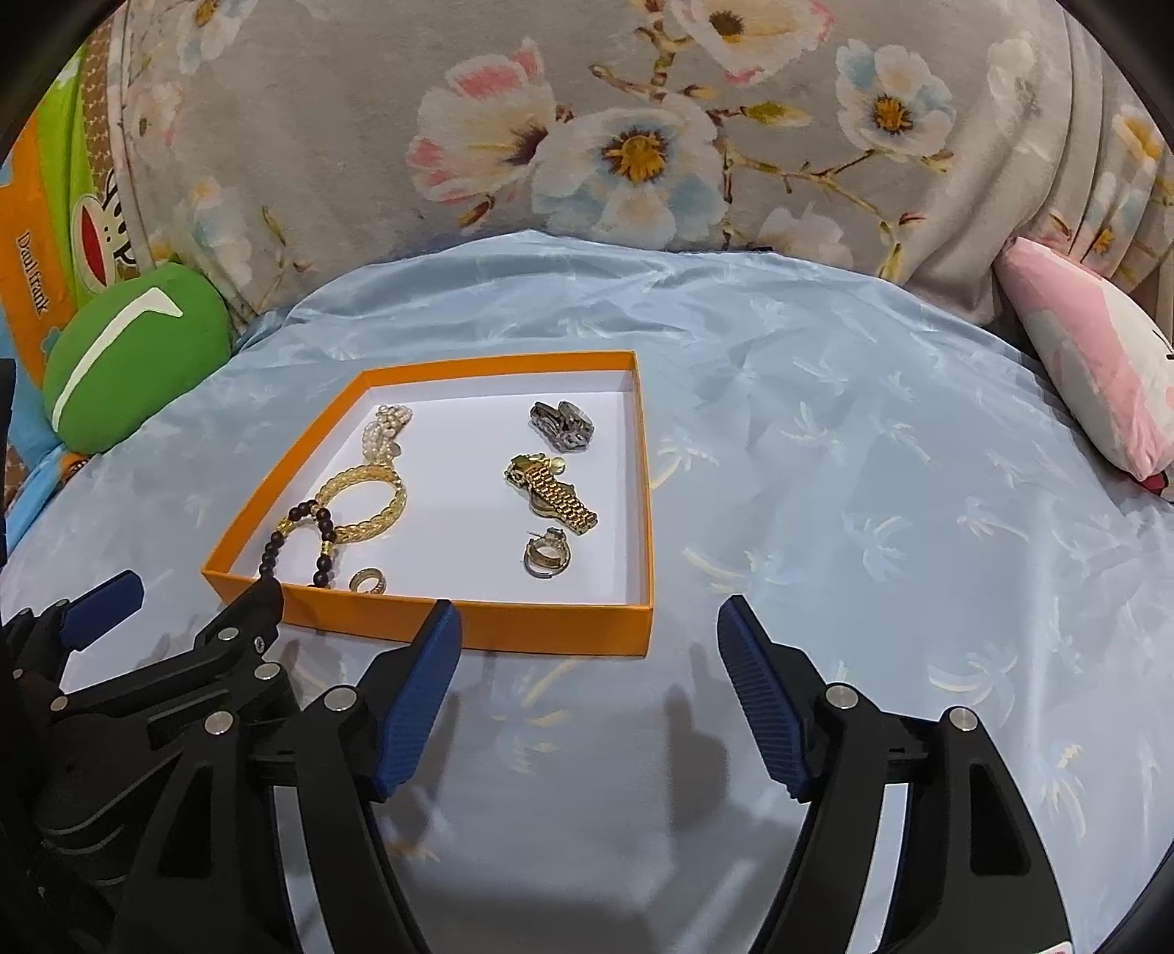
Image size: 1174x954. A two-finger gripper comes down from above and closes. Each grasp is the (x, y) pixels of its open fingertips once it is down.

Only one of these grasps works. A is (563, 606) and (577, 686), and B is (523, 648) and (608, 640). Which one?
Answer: A

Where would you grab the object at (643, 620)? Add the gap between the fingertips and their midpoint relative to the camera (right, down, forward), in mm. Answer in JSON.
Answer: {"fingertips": [[467, 642], [671, 634]], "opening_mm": 75, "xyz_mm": [-8, 53, 157]}

